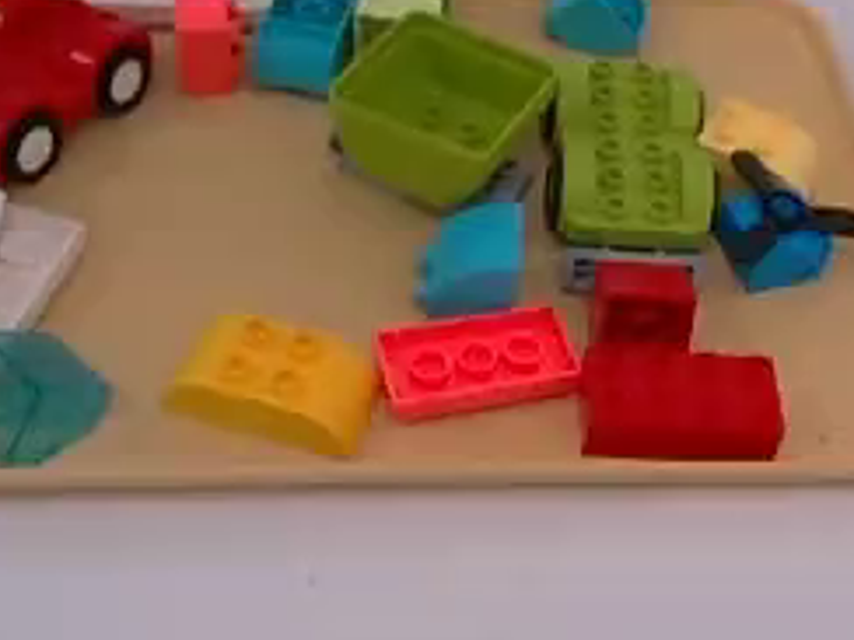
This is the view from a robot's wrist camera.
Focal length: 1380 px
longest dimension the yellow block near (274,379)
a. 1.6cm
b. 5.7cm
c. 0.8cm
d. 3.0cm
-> b
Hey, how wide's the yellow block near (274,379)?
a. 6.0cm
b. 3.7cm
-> b
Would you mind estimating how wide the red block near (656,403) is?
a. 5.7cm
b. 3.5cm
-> b
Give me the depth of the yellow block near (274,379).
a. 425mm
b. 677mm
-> a
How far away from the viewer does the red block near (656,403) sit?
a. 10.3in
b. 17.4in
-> b
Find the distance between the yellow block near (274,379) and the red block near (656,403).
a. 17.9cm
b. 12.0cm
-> b
